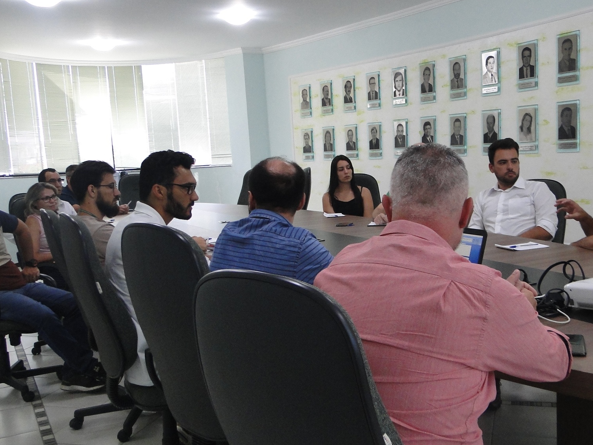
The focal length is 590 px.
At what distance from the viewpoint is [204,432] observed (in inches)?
66.4

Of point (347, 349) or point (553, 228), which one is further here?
point (553, 228)

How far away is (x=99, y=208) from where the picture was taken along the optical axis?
353 cm

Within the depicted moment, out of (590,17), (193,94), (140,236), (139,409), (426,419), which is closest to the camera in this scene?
(426,419)

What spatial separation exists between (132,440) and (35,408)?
83 centimetres

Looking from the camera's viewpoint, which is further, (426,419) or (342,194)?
(342,194)

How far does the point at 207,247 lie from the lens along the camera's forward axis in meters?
3.28

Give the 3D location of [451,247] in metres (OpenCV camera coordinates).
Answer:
(0.34, 0.05, 1.27)

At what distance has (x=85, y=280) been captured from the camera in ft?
6.91

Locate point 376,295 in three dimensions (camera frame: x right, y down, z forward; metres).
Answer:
(0.15, 0.13, 1.06)

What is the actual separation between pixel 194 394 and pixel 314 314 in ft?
3.27

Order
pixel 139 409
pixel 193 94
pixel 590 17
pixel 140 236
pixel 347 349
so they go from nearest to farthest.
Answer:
pixel 347 349 → pixel 140 236 → pixel 139 409 → pixel 590 17 → pixel 193 94

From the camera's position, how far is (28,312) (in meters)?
3.33

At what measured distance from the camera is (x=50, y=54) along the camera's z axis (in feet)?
29.5

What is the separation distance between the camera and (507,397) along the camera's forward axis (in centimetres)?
291

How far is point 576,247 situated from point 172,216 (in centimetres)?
186

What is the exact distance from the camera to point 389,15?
7016 millimetres

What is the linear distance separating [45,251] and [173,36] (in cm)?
456

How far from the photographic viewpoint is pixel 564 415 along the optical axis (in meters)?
1.52

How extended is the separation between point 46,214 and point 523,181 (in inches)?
112

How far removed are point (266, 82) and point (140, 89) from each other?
87.5 inches

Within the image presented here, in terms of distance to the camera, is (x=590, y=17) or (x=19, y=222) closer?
(x=19, y=222)

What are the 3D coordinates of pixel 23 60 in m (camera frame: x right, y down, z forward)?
(-4.04, -2.41, 9.10)
